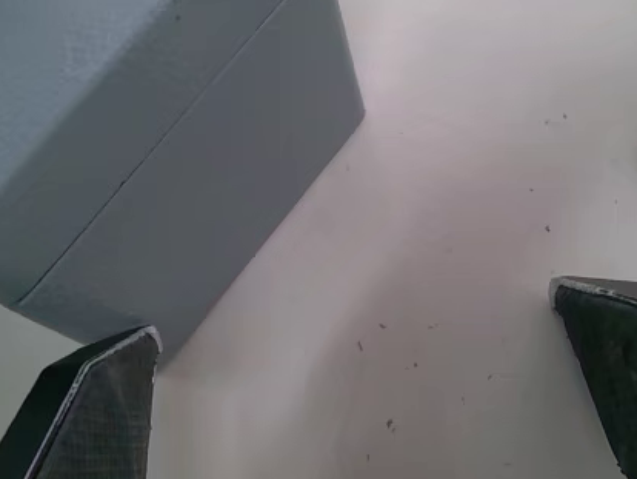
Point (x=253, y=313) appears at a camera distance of 117 mm.
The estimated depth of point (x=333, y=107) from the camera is 117 mm.
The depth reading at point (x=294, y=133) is 111 mm.
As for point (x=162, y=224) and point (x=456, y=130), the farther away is point (x=456, y=130).
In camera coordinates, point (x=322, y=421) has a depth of 105 mm.
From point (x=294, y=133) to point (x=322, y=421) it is 52 mm.
